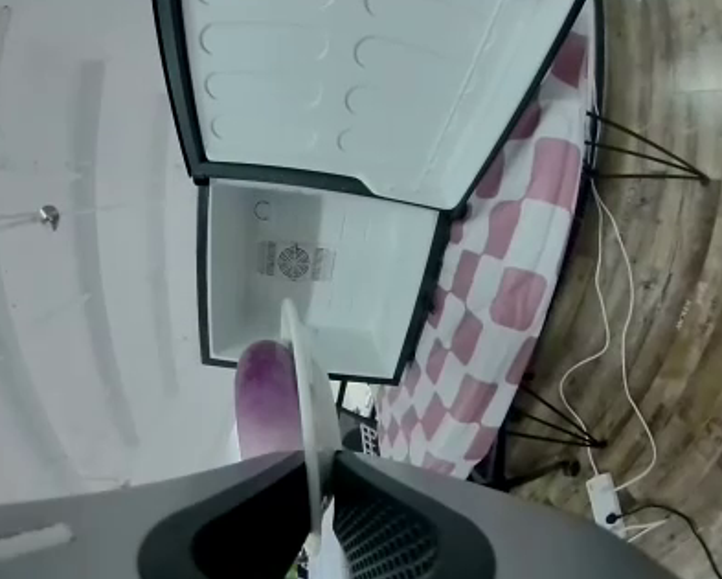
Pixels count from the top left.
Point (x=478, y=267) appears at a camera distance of 45.9 centimeters.
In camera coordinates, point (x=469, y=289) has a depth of 47.8 centimeters.
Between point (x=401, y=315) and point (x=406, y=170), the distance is 32.6 centimeters.
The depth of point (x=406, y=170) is 40.7 centimeters.
